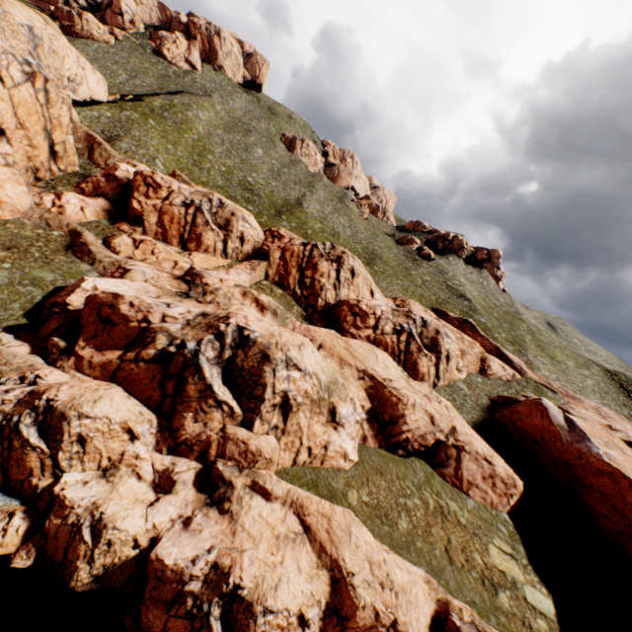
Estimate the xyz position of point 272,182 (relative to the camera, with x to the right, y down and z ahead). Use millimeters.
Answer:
(-10230, -31149, 73562)

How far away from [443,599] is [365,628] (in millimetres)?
4848

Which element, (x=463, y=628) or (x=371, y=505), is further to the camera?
(x=371, y=505)

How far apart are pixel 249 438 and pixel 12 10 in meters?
49.3

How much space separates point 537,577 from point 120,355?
3130 centimetres

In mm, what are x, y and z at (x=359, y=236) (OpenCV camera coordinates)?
(10508, -19009, 75562)

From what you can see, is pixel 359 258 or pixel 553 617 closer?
pixel 553 617

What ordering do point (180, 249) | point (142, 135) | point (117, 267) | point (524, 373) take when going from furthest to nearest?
point (142, 135), point (524, 373), point (180, 249), point (117, 267)

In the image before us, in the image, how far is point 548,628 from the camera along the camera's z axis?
19125 mm

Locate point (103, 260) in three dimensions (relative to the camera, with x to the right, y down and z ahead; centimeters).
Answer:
(-2043, -536, 3034)

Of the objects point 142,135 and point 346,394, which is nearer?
point 346,394

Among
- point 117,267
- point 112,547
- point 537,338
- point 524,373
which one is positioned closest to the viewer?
point 112,547

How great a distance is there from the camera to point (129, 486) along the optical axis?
16.0 meters

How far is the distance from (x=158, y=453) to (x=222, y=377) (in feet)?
17.5

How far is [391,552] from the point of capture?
18812mm

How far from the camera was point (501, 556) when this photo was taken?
72.4 feet

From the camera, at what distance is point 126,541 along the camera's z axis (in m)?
14.0

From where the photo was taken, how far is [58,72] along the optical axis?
36844mm

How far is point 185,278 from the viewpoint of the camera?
1256 inches

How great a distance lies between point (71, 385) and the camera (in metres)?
16.6

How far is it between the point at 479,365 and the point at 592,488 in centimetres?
1977

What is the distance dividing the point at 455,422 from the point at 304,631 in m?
20.1

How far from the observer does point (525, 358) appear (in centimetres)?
5497
